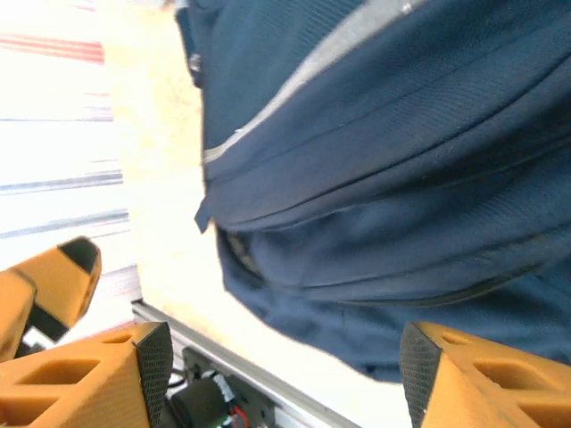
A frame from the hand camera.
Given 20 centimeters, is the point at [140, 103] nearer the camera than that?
No
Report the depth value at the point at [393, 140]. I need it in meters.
Looks like 0.154 meters.
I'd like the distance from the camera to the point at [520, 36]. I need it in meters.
Looks like 0.123 meters.
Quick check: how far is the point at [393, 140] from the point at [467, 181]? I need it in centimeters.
3.6 centimeters
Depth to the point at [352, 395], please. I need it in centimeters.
The camera is 31.1 centimeters from the point at [352, 395].
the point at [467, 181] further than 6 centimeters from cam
Yes
